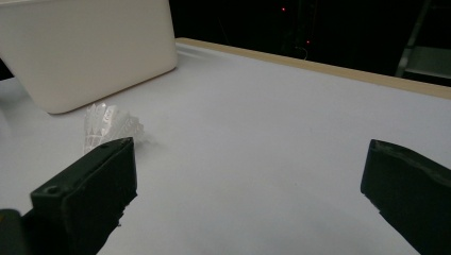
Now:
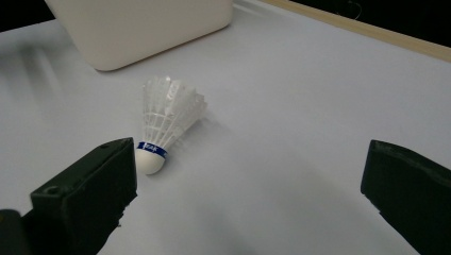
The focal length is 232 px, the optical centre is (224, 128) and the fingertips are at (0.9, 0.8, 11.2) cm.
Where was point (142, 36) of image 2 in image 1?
[91, 81]
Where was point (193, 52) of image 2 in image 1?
[141, 91]
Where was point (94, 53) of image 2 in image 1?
[45, 98]
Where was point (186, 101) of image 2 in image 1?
[121, 122]
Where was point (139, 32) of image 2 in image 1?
[89, 77]
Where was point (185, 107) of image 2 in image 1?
[120, 128]
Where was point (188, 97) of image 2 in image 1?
[123, 119]
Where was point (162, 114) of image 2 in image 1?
[99, 135]
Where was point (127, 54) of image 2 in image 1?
[77, 97]
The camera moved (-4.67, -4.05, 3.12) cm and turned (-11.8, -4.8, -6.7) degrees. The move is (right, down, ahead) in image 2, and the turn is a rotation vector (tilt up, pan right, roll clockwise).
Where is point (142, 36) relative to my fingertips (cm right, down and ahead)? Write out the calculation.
In image 1: (91, 81)
Lens distortion: small
Without the rotation = (91, 81) rotated by (11.8, 4.8, 6.7) degrees = (117, 17)
Disparity in x = 117 - 142 = -25 px
Pixels from centre = 117 - 224 = -107 px
Depth = (focal length * move right - pixels from centre * move ahead) / disparity = (232 * (-4.67) - (-107) * 3.12) / (-25) = (-1083.44 - (-333.84)) / (-25) = -749.6 / (-25) = 30.0 cm
Right of the camera: about -10.8 cm
Down from the camera: about -12.0 cm
From the fingertips = (right, down, depth) - fingertips = (-10.8, -12.0, 30.0) - (0.9, 0.8, 11.2) = (-11.7, -12.8, 18.8) cm
Between the fingers? no
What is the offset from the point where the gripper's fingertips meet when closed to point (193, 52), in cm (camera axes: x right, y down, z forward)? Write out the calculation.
In image 1: (141, 91)
Lens distortion: small
Without the rotation = (141, 91) rotated by (11.8, 4.8, 6.7) degrees = (166, 32)
Disparity in x = 166 - 193 = -27 px
Pixels from centre = 166 - 224 = -58 px
Depth = (focal length * move right - pixels from centre * move ahead) / disparity = (232 * (-4.67) - (-58) * 3.12) / (-27) = (-1083.44 - (-180.96)) / (-27) = -902.48 / (-27) = 33.4 cm
Right of the camera = (x - centre x) * depth / focal length = (193 - 224) * 33.4 / 232 = -4.5 cm
Down from the camera = (y - centre y) * depth / focal length = (52 - 128) * 33.4 / 232 = -10.9 cm
From the fingertips = (right, down, depth) - fingertips = (-4.5, -10.9, 33.4) - (0.9, 0.8, 11.2) = (-5.4, -11.7, 22.2) cm
Between the fingers? no
